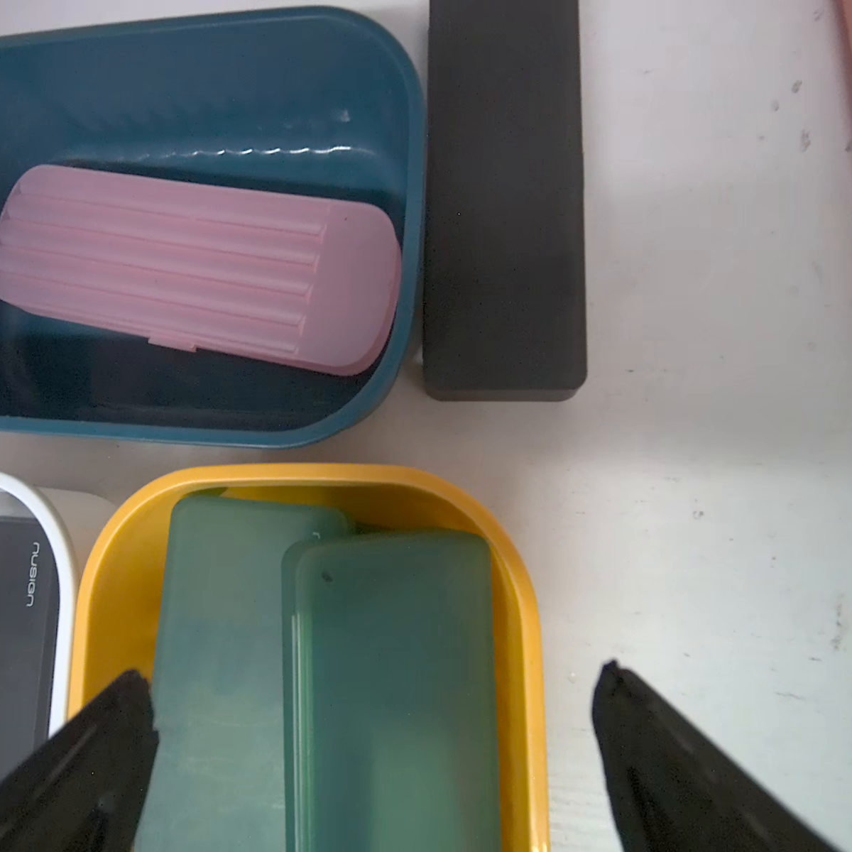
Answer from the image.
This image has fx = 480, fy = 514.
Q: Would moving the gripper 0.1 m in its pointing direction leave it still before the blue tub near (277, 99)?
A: Yes
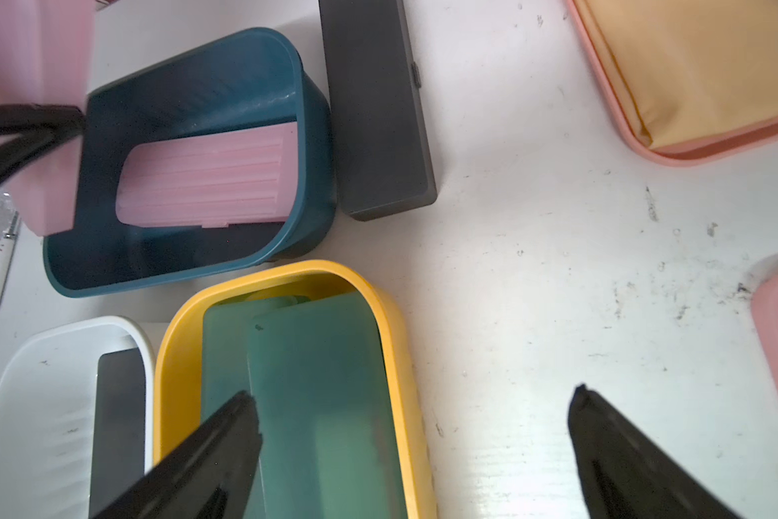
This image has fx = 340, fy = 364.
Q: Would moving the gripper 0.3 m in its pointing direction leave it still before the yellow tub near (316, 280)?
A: No
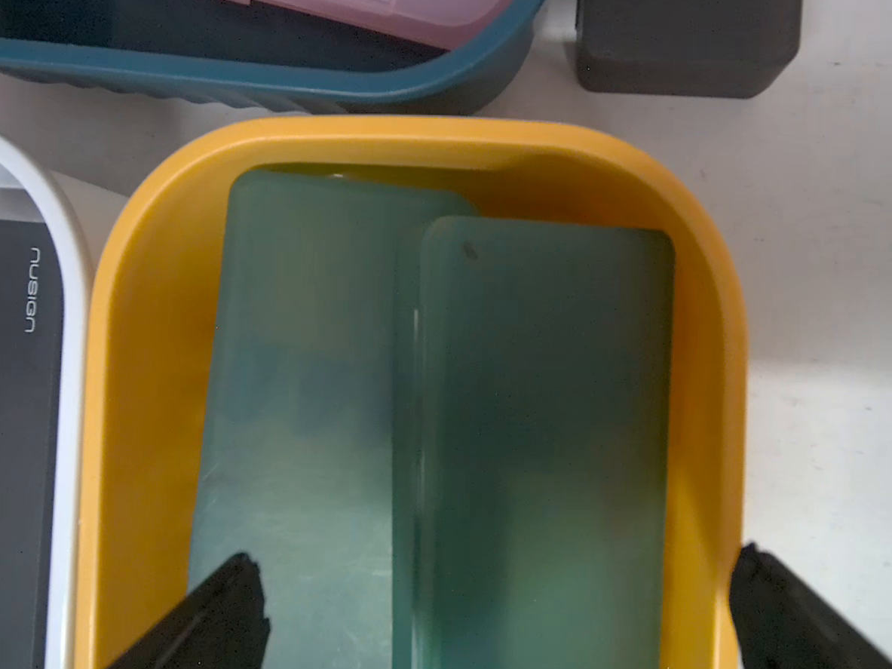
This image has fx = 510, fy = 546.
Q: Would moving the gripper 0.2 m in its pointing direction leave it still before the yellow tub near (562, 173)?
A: No
